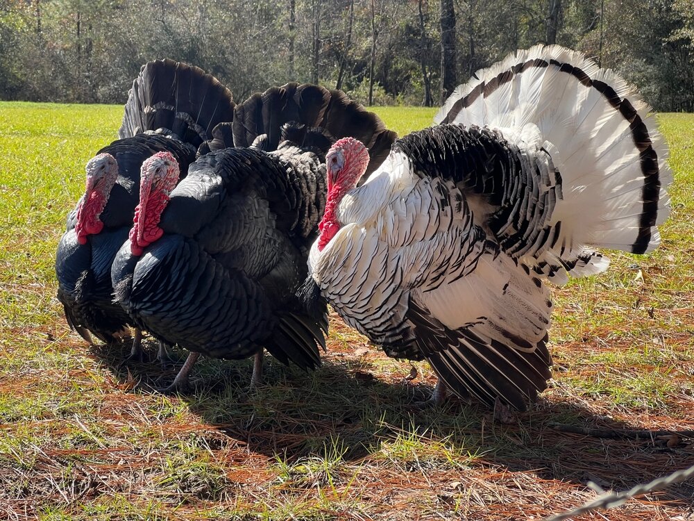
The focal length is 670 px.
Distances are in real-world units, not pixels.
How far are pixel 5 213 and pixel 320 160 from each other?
3807mm

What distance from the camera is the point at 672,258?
5875 mm

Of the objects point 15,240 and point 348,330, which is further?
point 15,240

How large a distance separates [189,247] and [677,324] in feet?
11.0

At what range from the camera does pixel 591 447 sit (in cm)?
330

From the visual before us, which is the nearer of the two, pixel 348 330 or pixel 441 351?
pixel 441 351

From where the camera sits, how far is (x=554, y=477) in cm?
304

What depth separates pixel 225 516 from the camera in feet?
8.77

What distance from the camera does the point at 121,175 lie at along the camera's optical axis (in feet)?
14.0

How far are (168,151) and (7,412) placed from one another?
2.02 meters

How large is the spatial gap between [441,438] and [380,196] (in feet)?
4.11

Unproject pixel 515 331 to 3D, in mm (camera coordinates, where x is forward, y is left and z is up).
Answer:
(3436, -861, -364)

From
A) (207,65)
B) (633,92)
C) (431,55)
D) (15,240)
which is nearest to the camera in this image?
(633,92)

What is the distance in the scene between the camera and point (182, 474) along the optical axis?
2.95 m

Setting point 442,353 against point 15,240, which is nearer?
point 442,353

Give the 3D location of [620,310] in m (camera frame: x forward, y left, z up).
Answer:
(4.92, -2.00, -0.37)

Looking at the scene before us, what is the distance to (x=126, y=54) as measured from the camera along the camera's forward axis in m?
29.6

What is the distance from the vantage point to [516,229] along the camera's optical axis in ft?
11.3

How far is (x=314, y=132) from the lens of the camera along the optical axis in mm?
4602

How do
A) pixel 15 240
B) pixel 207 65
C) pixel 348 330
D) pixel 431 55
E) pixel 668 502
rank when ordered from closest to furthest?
pixel 668 502
pixel 348 330
pixel 15 240
pixel 207 65
pixel 431 55

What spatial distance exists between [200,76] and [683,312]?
392cm

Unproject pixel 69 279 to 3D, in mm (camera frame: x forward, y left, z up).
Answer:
(3871, 1599, -110)

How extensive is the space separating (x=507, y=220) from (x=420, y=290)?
0.58m
